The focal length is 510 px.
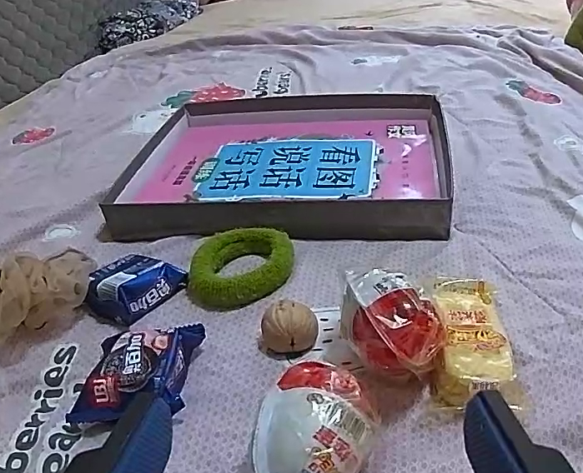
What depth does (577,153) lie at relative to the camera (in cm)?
46.2

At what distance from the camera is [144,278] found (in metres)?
0.34

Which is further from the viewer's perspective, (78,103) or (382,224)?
(78,103)

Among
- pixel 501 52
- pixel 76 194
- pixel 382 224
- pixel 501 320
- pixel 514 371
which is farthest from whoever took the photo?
pixel 501 52

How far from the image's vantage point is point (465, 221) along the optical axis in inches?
15.49

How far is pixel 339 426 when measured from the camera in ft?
0.62

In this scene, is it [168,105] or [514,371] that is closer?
[514,371]

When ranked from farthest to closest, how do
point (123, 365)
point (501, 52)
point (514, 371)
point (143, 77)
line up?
point (143, 77), point (501, 52), point (123, 365), point (514, 371)

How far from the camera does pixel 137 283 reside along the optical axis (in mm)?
339

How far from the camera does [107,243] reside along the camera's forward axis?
430 mm

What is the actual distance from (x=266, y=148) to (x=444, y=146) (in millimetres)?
186

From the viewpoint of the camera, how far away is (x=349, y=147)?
20.49 inches

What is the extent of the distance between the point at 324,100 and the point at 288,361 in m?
0.37

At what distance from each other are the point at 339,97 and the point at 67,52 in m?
0.95

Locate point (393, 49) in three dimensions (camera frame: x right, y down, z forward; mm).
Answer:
(164, -312, 797)

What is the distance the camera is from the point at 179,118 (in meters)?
0.59

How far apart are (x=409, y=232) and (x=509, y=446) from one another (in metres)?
0.31

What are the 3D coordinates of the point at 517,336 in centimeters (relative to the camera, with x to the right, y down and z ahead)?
(13.2, 5.8, 27.5)

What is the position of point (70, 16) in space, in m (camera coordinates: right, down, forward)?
(-0.598, -0.597, 1.197)

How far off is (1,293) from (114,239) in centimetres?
13.5

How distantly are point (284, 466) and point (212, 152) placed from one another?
418mm

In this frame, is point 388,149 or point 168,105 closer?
point 388,149

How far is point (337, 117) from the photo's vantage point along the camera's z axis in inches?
22.61
